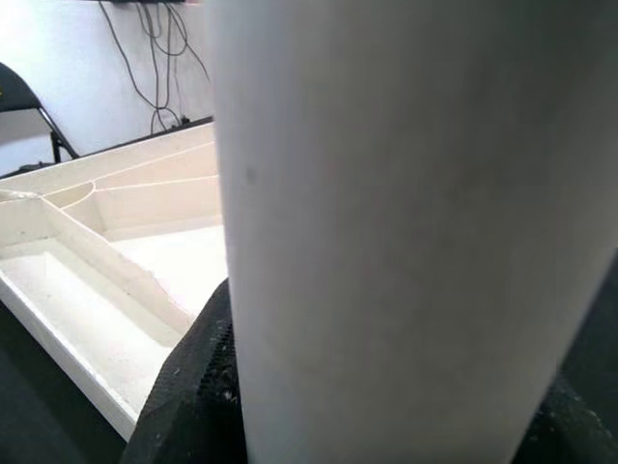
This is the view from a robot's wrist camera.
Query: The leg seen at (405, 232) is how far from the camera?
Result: 4.6 cm.
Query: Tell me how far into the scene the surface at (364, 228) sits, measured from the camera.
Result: 4.6 cm.
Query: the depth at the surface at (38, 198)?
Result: 22.5 cm.
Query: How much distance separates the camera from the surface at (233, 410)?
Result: 6.1 cm.
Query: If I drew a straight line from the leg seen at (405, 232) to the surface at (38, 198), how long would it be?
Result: 24.6 cm.
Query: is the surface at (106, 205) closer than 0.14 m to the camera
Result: No.
